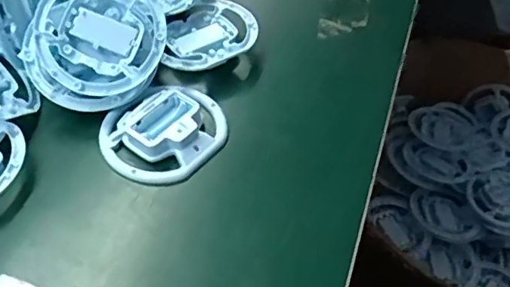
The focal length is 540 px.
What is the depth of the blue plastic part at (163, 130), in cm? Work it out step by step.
Opposite edges: (98, 136), (228, 135)
Physical size ~ 10.5 cm
Apparent size = sqrt((228 - 98)**2 + (136 - 135)**2) = 130 px
Depth = focal length * physical size / apparent size = 540 * 10.5 / 130 = 43.6 cm
